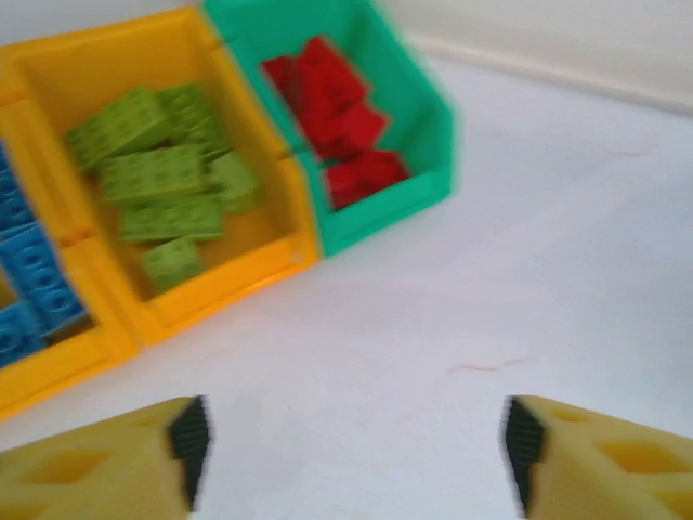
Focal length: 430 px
required fingertip move to reach the lime green brick located at (165, 172) = left: 12cm, up: 0cm and forward: 20cm
hand move to the orange-yellow bin located at (61, 76) = left: 17cm, up: 6cm and forward: 20cm
the lime-green lego located at (193, 216) separation from fingertips = 23cm
